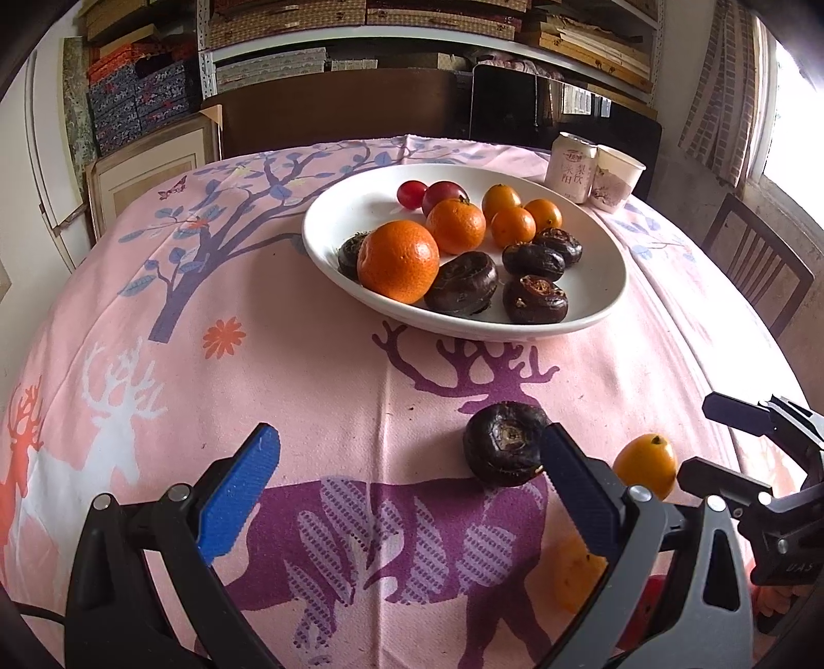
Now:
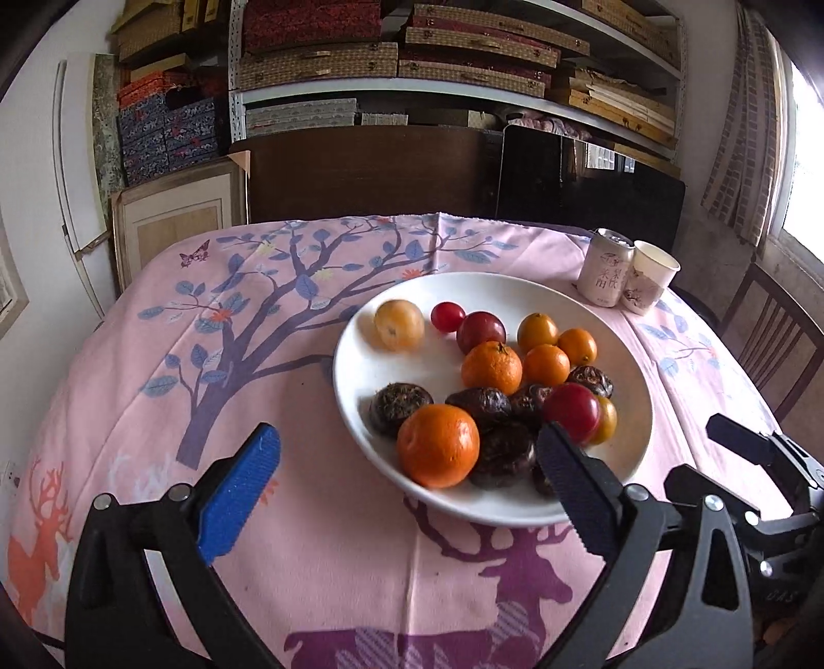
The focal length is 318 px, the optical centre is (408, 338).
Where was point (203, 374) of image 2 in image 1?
[180, 266]
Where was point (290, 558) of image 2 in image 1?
[252, 404]
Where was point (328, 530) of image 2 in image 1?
[293, 371]
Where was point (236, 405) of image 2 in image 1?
[210, 282]
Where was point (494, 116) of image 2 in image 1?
[464, 58]
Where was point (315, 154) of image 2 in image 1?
[287, 102]
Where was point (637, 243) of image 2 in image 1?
[601, 146]
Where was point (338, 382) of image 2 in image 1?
[306, 231]
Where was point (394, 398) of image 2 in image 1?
[360, 240]
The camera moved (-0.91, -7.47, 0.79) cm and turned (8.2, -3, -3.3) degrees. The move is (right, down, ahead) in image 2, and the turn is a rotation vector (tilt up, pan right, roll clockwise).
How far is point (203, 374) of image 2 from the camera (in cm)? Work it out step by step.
Match in image 1: (180, 266)
Lens distortion: too large to triangulate
Depth by eye: about 23.8 cm
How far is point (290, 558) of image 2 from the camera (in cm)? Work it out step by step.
Match in image 1: (252, 404)
Lens distortion: too large to triangulate
Depth by eye: about 14.1 cm
